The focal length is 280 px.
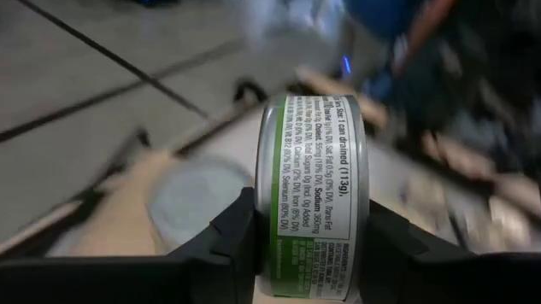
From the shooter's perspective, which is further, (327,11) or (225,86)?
(327,11)

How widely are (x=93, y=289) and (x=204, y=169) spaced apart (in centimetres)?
18.1

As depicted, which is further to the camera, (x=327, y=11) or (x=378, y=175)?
(x=327, y=11)

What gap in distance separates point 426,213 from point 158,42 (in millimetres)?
2750

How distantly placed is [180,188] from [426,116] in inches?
24.69

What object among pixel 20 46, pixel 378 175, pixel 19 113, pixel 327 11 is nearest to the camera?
pixel 378 175

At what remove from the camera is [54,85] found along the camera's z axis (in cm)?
187.8

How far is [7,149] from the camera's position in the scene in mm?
1442

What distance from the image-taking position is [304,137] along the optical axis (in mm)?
85

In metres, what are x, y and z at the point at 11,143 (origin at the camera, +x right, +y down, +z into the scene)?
(-1.385, -0.048, 1.479)

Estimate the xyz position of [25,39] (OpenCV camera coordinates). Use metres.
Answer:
(-1.939, -0.888, 2.195)

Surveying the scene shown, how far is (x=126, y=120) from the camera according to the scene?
178.1 cm

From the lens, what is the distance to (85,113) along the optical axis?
175.3 centimetres

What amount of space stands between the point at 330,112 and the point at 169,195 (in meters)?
0.144

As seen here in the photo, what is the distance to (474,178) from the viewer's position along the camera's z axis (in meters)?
0.665

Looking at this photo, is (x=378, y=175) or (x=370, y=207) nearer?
(x=370, y=207)

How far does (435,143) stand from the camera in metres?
0.732

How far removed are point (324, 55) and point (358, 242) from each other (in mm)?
3331

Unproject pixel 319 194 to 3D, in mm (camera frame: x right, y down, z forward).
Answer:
(14, 12, 79)

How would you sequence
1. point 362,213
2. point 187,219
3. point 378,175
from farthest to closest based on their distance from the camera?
point 378,175, point 187,219, point 362,213

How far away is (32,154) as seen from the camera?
145.1 centimetres

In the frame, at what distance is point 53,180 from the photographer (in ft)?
4.478

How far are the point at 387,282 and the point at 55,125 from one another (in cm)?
203.4
